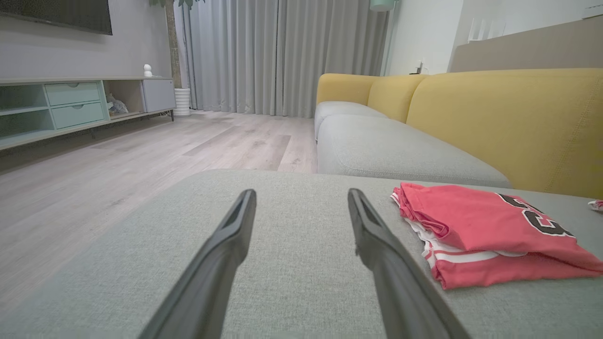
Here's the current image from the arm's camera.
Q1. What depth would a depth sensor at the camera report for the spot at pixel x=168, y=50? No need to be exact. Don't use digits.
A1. two hundred ninety-eight centimetres

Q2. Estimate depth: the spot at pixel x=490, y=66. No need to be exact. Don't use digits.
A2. one hundred twenty-seven centimetres

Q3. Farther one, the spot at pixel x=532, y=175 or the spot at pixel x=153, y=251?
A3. the spot at pixel x=532, y=175

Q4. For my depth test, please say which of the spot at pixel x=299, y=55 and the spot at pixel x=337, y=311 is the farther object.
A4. the spot at pixel x=299, y=55

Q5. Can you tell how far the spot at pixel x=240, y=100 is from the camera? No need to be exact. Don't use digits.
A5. three hundred sixty-eight centimetres

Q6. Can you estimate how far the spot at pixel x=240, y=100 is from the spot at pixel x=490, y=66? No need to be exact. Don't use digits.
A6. three hundred twenty-two centimetres

